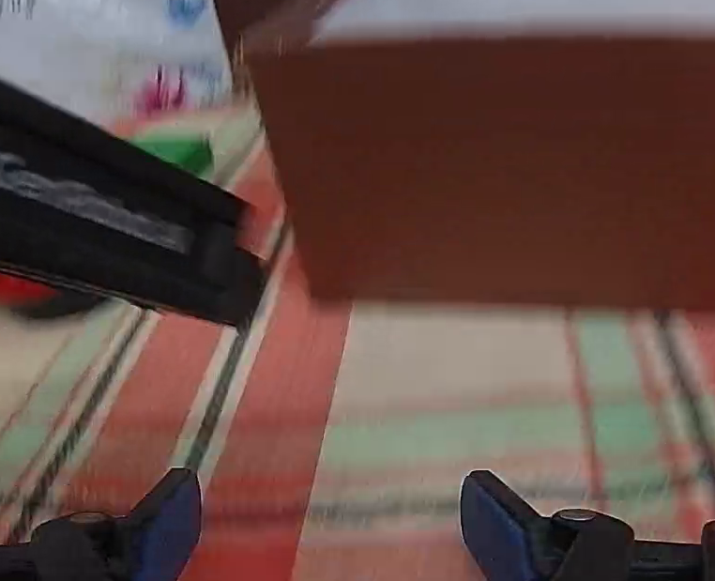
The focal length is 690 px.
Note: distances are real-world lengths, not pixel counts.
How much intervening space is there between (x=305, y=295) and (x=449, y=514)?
127mm

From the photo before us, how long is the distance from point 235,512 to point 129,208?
12.2 cm

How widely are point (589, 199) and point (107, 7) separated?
0.46m

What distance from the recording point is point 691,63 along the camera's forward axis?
16.8 centimetres

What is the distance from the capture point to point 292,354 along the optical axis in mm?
247

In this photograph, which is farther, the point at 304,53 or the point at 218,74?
the point at 218,74

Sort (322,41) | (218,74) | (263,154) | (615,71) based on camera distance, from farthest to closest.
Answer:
(218,74), (263,154), (322,41), (615,71)

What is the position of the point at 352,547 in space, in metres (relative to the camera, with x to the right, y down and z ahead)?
(-0.001, 0.065, 0.170)

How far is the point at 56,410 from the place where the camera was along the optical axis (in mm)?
239

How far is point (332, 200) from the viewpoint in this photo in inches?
9.41

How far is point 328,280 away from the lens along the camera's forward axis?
10.36 inches

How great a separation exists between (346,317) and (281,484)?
0.08 m

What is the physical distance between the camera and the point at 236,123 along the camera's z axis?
1.526ft

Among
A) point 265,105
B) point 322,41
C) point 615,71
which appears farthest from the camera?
point 265,105

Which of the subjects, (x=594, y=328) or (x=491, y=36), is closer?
(x=491, y=36)

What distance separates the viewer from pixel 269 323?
0.27 m

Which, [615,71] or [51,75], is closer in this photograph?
[615,71]

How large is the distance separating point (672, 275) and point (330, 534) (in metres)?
0.14

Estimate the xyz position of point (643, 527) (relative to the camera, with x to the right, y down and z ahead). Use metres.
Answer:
(0.072, 0.058, 0.156)

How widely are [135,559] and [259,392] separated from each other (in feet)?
0.46

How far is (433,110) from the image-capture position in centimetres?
20.5

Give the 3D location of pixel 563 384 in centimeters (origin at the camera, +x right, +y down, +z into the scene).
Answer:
(6.4, 2.9, 20.9)

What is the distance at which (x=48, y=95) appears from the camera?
1.854 feet
